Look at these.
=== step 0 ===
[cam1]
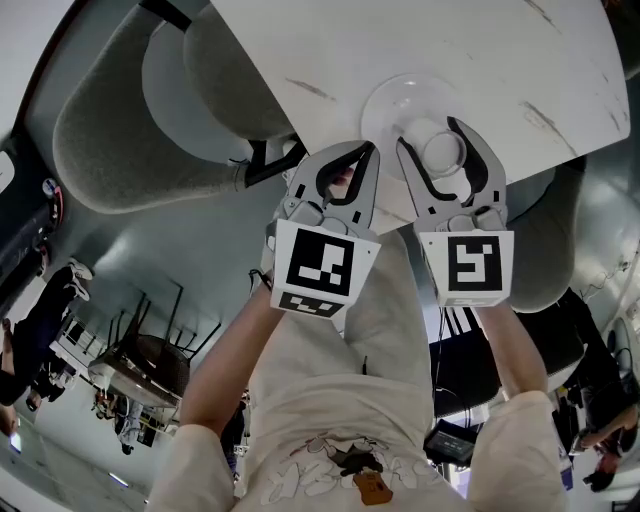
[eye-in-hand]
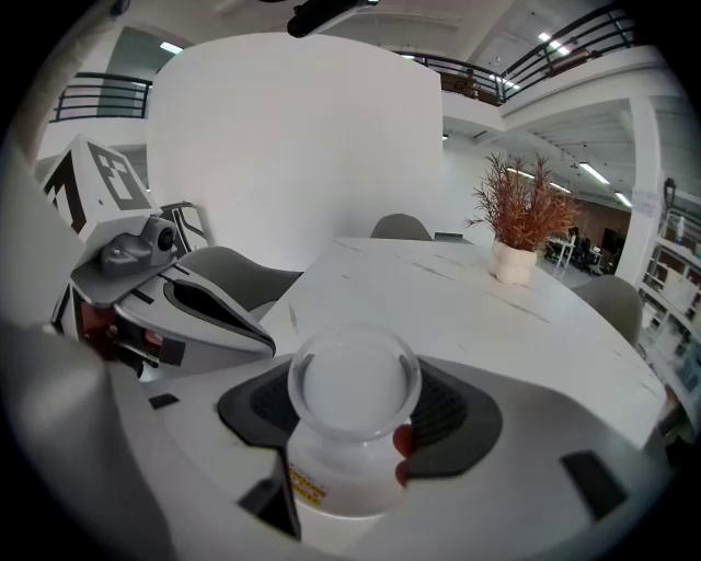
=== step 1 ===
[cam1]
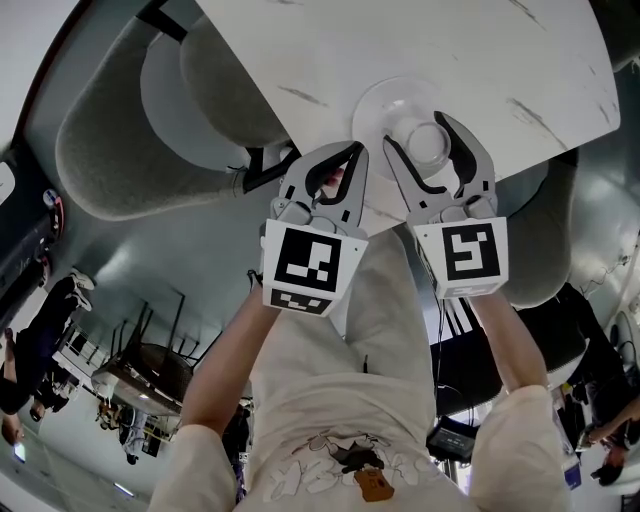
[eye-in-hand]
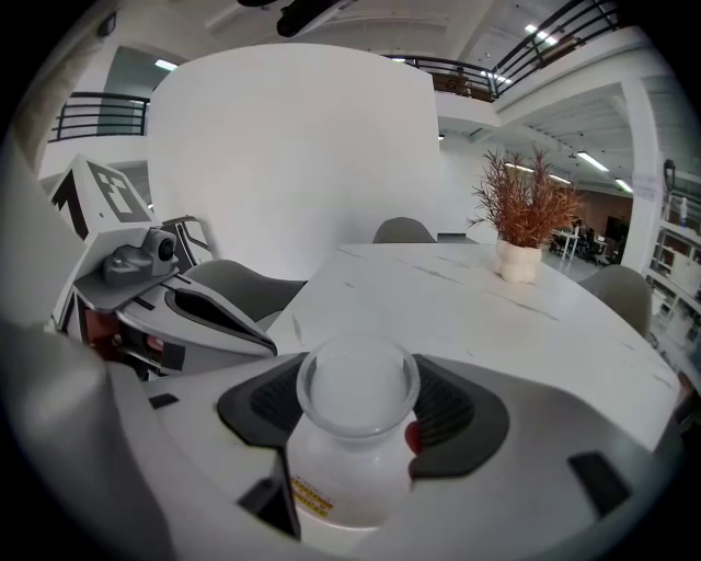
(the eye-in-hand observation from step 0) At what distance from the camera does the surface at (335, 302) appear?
Roughly 25.1 cm
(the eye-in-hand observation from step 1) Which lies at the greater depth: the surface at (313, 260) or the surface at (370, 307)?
The surface at (313, 260)
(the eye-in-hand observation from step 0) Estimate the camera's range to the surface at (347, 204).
Roughly 132.9 cm
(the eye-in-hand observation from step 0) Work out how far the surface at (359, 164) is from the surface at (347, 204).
Roughly 33.6 cm
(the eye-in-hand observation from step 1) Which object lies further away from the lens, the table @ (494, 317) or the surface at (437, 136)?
The surface at (437, 136)
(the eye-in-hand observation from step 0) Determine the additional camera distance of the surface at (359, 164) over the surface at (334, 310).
Roughly 93.8 cm
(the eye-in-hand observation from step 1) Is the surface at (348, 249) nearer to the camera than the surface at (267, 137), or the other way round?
The surface at (348, 249)
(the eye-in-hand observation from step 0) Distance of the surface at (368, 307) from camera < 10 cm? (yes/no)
No
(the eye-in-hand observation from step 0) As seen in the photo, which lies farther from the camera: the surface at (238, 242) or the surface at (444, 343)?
The surface at (238, 242)
